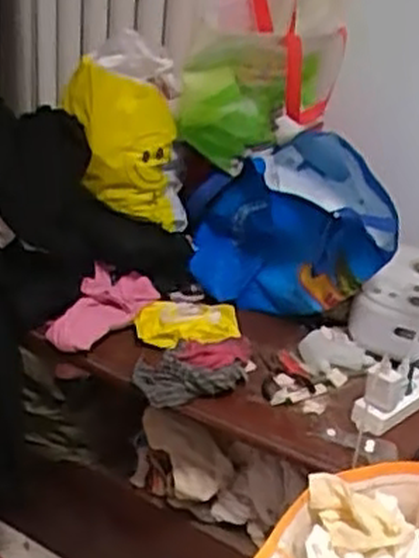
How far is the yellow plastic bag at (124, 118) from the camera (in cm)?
130.0
